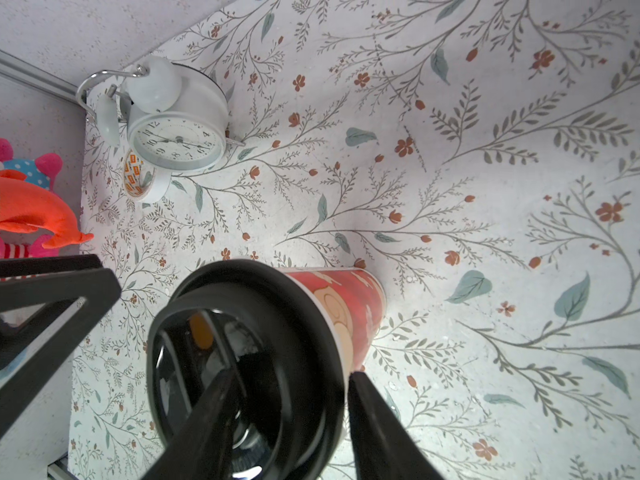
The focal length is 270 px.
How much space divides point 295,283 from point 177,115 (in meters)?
0.233

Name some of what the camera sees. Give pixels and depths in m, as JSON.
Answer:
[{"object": "white alarm clock", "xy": [178, 137], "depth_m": 0.289}]

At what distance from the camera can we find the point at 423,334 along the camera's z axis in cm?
24.4

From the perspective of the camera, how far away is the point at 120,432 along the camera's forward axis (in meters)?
0.411

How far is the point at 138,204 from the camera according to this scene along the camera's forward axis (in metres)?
0.419

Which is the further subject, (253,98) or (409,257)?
(253,98)

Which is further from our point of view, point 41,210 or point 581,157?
point 41,210

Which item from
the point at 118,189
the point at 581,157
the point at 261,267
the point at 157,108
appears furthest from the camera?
the point at 118,189

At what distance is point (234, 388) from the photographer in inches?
3.52

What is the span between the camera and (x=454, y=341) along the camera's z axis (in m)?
0.235

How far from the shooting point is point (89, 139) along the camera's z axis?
496 millimetres

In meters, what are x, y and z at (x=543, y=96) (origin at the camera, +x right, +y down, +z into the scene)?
(0.167, -0.102, 0.220)

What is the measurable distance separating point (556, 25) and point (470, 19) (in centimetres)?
6.0

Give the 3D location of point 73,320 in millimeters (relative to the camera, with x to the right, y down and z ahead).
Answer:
(-108, 33, 106)

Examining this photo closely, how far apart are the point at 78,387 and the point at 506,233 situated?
70.6cm

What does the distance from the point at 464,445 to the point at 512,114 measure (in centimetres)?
24.8

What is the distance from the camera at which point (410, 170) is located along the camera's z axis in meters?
0.255

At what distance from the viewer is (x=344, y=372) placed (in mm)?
101
